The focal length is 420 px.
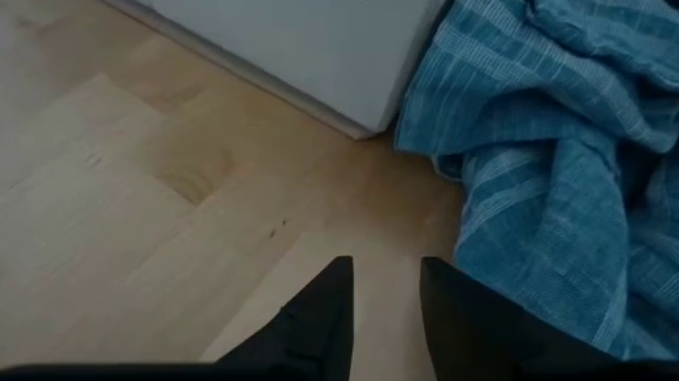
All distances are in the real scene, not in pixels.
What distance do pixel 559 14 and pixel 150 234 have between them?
174 mm

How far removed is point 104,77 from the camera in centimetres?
20.8

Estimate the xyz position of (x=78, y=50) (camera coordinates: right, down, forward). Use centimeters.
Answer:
(-13.0, -7.0, 21.4)

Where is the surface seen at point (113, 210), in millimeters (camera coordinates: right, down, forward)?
(-93, 8, 175)

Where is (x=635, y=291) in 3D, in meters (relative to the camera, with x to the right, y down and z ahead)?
(0.127, 0.043, 0.174)

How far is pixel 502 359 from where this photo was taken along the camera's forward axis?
0.202 ft

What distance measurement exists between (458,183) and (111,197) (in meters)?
0.158

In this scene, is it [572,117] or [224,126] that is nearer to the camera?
[572,117]

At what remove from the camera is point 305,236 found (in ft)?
0.598

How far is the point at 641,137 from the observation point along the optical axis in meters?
0.157

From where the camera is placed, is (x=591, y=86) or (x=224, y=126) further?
(x=224, y=126)

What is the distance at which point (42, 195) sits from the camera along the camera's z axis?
173 mm

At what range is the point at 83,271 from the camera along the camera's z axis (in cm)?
16.0

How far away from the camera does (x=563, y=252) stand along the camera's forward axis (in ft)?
0.471

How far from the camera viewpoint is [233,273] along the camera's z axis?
0.169 metres

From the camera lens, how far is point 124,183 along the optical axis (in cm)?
18.1

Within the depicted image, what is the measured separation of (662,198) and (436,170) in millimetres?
101

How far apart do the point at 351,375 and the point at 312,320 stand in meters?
0.098

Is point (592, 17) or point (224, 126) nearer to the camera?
point (592, 17)

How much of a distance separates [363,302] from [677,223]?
5.52 inches

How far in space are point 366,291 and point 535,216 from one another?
0.073 meters
